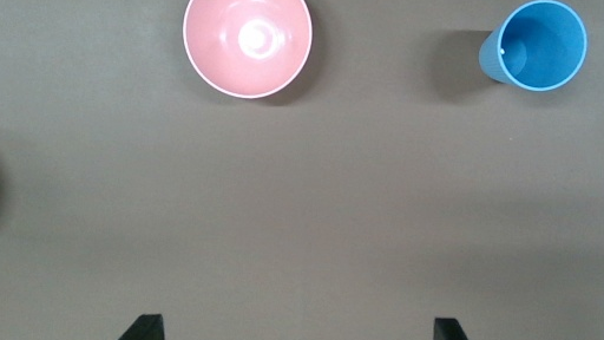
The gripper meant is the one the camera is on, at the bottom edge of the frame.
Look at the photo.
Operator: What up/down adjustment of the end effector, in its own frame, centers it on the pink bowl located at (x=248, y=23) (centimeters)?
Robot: up: 17.5
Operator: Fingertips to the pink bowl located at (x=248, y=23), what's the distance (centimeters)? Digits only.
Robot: 42.5
